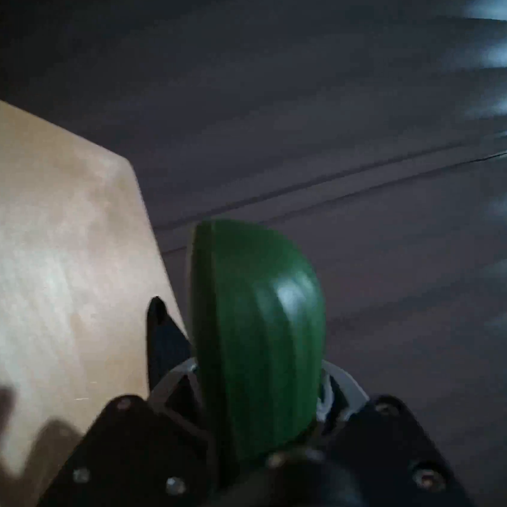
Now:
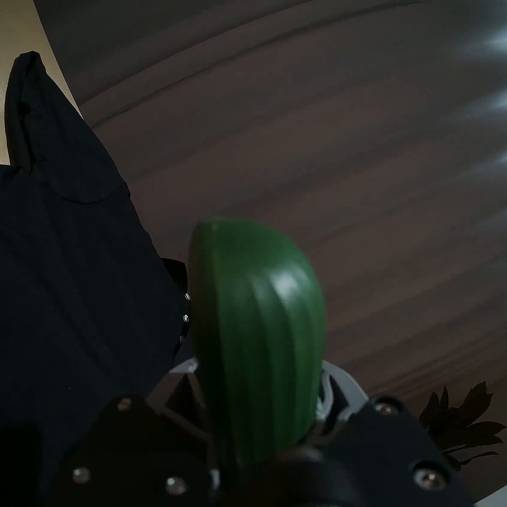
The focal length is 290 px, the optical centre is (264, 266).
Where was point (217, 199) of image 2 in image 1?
hidden
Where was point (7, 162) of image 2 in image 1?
hidden
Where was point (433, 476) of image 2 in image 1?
on the gripper
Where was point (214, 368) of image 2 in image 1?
on the gripper
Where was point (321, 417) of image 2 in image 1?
on the gripper
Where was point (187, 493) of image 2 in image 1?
on the gripper
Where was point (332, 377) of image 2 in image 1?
on the gripper
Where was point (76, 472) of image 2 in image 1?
on the gripper
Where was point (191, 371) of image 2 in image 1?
on the gripper
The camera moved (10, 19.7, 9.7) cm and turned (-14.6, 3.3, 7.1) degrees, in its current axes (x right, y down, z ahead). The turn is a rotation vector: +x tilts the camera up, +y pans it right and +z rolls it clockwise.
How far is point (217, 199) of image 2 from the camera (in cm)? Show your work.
Match in image 1: hidden, so can't triangulate
Estimated depth ≈ 98.7 cm
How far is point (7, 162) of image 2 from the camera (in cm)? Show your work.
Match in image 1: hidden, so can't triangulate
Estimated depth ≈ 18.8 cm
